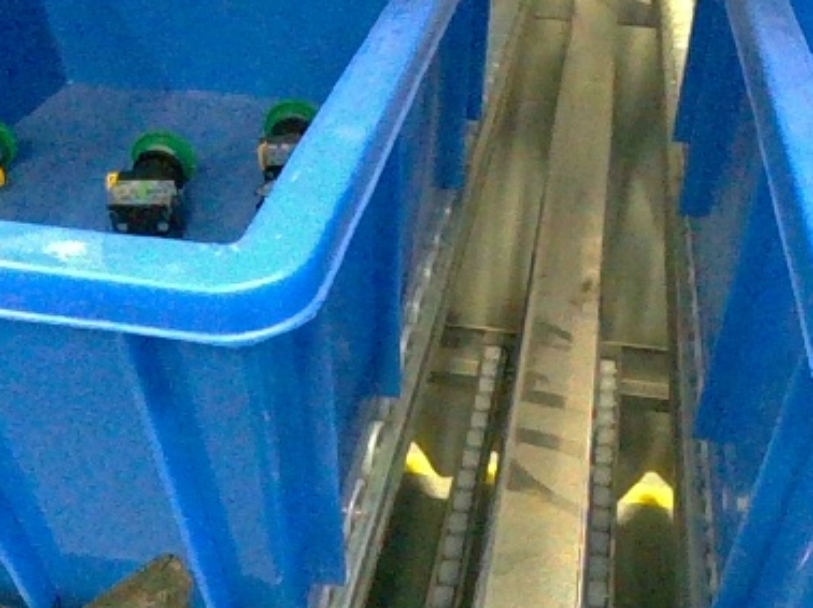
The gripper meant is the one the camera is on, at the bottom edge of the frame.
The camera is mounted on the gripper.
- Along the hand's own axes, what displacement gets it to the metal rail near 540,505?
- 2.1 centimetres to the right, 12.6 centimetres down, 19.0 centimetres forward.
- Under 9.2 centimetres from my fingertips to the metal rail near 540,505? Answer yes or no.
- No.
